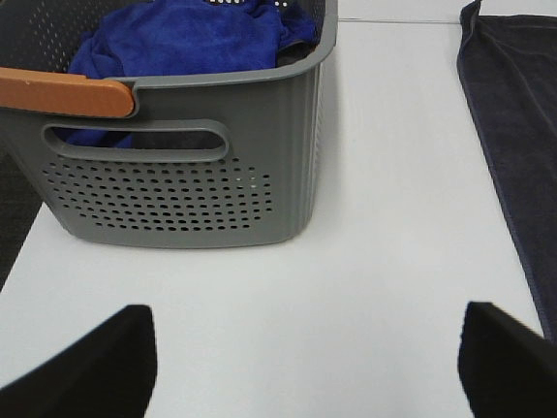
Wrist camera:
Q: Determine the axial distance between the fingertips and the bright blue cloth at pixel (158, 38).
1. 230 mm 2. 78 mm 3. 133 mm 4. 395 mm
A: 4.
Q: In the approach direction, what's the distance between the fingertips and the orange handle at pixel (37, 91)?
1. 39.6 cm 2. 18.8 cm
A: 2.
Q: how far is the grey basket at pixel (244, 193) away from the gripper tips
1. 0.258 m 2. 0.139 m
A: 1.
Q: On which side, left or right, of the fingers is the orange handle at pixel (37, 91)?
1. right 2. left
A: 2.
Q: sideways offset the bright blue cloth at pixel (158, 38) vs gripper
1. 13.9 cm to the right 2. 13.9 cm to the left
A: 2.
